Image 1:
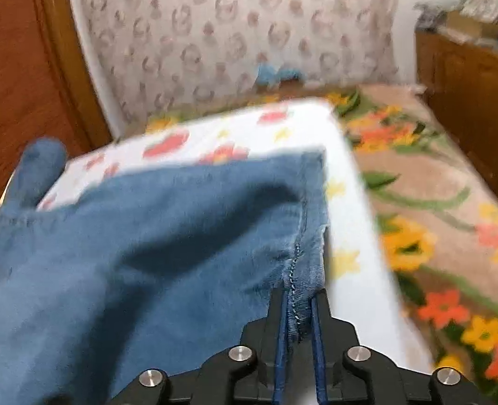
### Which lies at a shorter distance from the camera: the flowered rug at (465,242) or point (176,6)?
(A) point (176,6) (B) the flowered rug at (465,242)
(B) the flowered rug at (465,242)

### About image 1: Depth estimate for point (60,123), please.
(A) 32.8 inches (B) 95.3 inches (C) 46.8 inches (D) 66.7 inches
(C) 46.8 inches

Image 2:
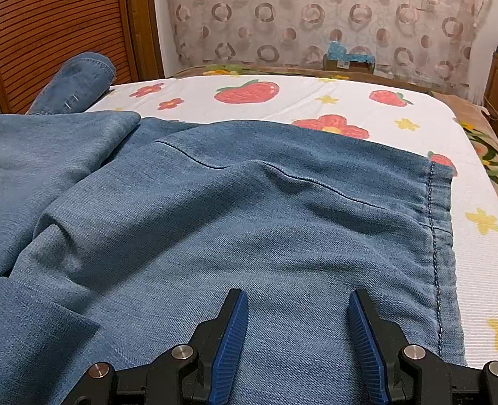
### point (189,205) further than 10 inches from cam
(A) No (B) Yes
(A) No

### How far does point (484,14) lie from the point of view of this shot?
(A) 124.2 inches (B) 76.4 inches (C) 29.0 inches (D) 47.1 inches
(D) 47.1 inches

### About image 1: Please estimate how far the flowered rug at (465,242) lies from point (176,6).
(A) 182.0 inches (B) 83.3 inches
(B) 83.3 inches

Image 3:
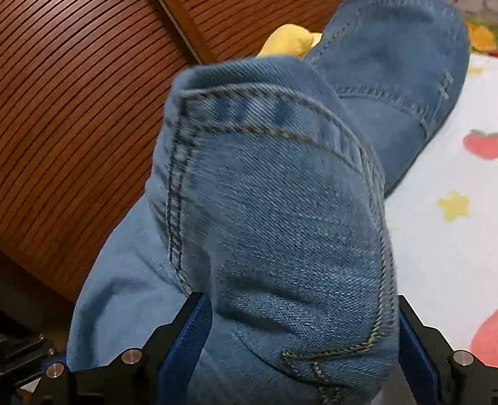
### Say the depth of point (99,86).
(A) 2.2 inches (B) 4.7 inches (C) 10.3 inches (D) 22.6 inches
(D) 22.6 inches

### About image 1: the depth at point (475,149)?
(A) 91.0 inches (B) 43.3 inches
(B) 43.3 inches

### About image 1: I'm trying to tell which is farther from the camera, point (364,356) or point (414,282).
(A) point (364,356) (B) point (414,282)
(B) point (414,282)

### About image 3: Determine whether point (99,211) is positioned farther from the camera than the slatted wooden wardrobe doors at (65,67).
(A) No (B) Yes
(B) Yes

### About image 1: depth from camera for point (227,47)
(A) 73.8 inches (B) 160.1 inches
(A) 73.8 inches

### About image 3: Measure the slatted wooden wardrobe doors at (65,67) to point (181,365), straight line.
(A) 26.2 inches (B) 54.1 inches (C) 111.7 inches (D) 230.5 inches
(A) 26.2 inches

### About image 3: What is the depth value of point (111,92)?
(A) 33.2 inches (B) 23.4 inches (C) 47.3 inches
(B) 23.4 inches

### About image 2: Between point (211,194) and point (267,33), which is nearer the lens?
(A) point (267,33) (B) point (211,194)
(B) point (211,194)

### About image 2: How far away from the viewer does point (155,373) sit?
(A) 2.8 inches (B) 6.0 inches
(A) 2.8 inches

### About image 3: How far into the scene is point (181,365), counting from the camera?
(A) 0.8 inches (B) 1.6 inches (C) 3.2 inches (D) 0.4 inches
(C) 3.2 inches

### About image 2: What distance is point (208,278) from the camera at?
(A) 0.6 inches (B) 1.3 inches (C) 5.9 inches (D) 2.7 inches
(C) 5.9 inches

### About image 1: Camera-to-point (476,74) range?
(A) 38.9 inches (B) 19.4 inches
(A) 38.9 inches

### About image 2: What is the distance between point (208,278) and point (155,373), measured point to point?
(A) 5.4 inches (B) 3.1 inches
(B) 3.1 inches

